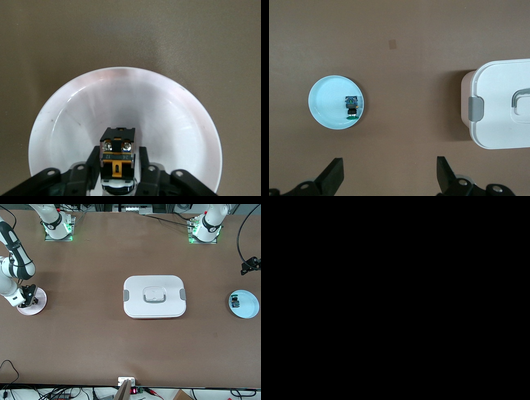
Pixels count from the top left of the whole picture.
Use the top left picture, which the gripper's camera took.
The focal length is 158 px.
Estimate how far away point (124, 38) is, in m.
0.150
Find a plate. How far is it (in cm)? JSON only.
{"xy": [122, 94], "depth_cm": 15.3}
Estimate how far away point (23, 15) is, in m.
0.151
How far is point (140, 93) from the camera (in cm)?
15.2
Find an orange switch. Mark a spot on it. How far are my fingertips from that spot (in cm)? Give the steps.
Where the fingertips would meet: at (121, 156), depth: about 16.4 cm
Orange switch: at (117, 140), depth: about 13.5 cm
Ahead = object depth - fingertip depth = 13.5 - 16.4 = -2.9 cm
Right of the fingertips: about -0.1 cm
Down from the fingertips: about -2.4 cm
Total distance = sqrt(ahead^2 + right^2 + down^2) = sqrt((-2.9)^2 + (-0.1)^2 + (-2.4)^2) = 3.8 cm
